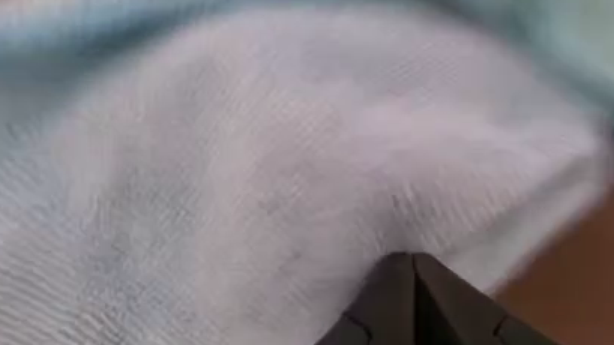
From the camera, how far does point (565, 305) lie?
0.14 metres

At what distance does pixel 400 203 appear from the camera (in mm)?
108

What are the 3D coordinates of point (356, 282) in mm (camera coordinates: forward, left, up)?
(110, -12, -25)

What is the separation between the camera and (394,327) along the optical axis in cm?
6.8

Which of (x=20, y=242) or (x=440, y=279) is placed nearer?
(x=440, y=279)

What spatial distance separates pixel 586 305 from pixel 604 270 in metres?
0.01

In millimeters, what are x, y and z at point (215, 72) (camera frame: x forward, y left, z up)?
(118, 21, 23)

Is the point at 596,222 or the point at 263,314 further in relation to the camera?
the point at 596,222

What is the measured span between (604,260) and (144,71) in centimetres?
13.9

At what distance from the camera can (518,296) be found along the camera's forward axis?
5.25 inches

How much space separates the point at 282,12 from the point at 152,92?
36 mm

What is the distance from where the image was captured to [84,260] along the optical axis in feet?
0.39

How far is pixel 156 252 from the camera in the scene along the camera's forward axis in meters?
0.12

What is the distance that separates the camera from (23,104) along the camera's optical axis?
12.1cm

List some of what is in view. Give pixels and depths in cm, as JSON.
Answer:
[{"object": "light blue towel", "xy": [230, 144], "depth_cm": 11.7}]

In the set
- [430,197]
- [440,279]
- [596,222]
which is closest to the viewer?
[440,279]

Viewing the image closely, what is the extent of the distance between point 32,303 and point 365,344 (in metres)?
0.09

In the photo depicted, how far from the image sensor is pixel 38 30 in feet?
0.38
